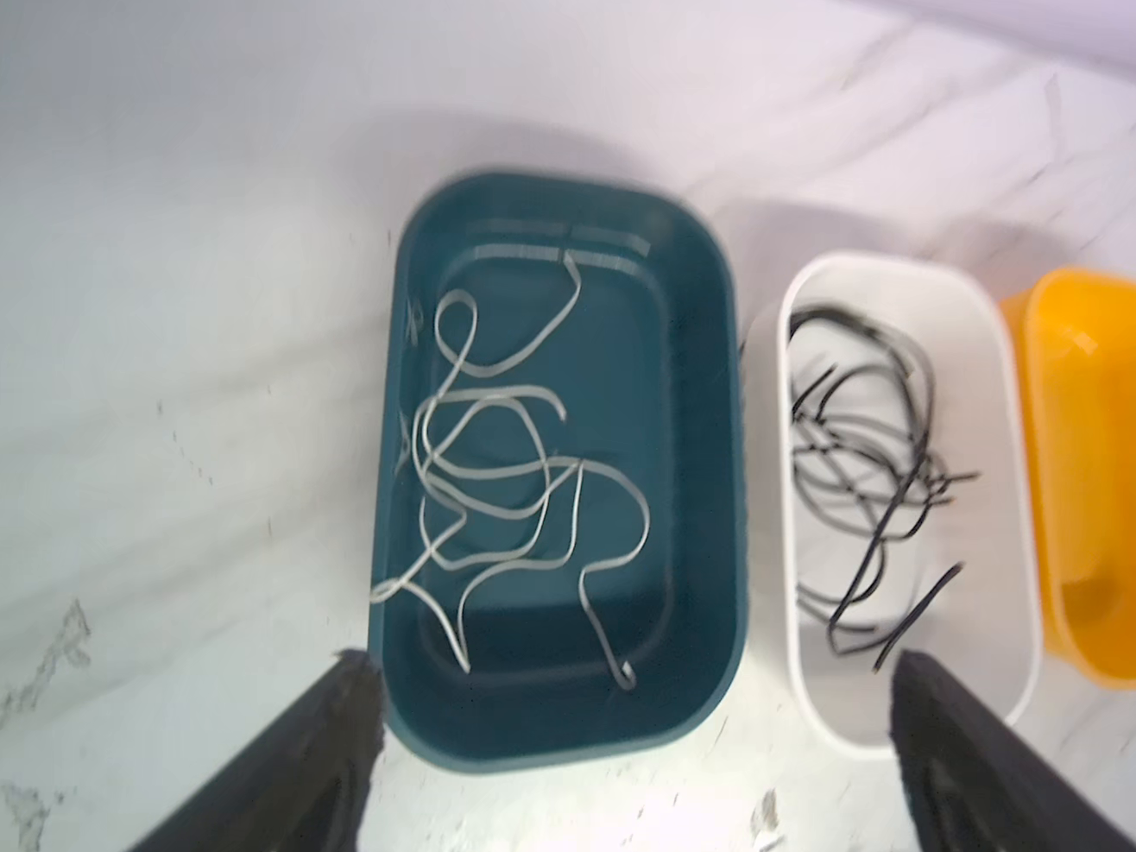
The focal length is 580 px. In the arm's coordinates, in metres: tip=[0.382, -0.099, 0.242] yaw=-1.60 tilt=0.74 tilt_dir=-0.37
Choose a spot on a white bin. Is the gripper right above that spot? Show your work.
White bin: at (979, 625)
Where the gripper would land: (511, 557)
Error right in the picture ≈ 0.277 m
Error up in the picture ≈ -0.043 m
Picture right, in the arm's axes = (cos(yaw), sin(yaw)) = (cos(-1.60), sin(-1.60)) = (-0.029, -1.000)
Picture up, in the arm's axes = (-sin(yaw), cos(yaw)) = (1.000, -0.029)
Move = error right × picture right + error up × picture up = 0.277 × (-0.029, -1.000) + (-0.043) × (1.000, -0.029) = (-0.051, -0.276) m
New position = tip + move = (0.382, -0.099) + (-0.051, -0.276) = (0.331, -0.375) m
Distance to move = √((-0.051)² + (-0.276)²) = 0.281 m
Lined up (within 0.02 m)? 0.281 ≥ 0.02, so no
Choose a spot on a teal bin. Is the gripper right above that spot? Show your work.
Teal bin: at (639, 362)
Where the gripper would land: (511, 557)
Error right in the picture ≈ 0.069 m
Error up in the picture ≈ 0.101 m
Picture right, in the arm's axes = (cos(yaw), sin(yaw)) = (cos(-1.60), sin(-1.60)) = (-0.029, -1.000)
Picture up, in the arm's axes = (-sin(yaw), cos(yaw)) = (1.000, -0.029)
Move = error right × picture right + error up × picture up = 0.069 × (-0.029, -1.000) + 0.101 × (1.000, -0.029) = (0.099, -0.072) m
New position = tip + move = (0.382, -0.099) + (0.099, -0.072) = (0.481, -0.171) m
Distance to move = √(0.099² + (-0.072)²) = 0.122 m
Lined up (within 0.02 m)? 0.122 ≥ 0.02, so no
